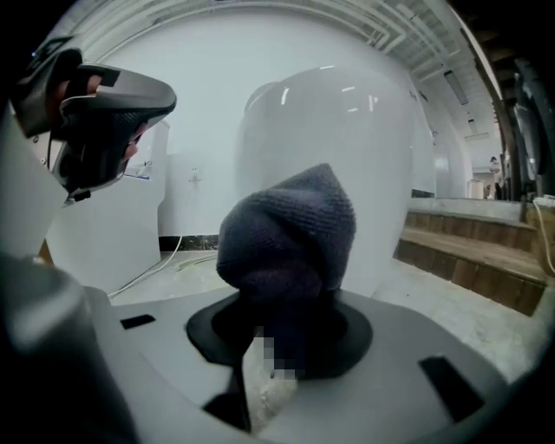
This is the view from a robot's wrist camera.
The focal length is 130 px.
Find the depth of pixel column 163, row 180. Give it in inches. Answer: 19.8
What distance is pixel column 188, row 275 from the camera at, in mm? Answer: 413
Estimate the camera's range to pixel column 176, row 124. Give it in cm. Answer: 54.6
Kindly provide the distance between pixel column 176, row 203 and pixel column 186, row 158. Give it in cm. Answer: 25.9
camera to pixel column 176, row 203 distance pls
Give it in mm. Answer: 614
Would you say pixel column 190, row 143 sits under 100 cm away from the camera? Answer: Yep
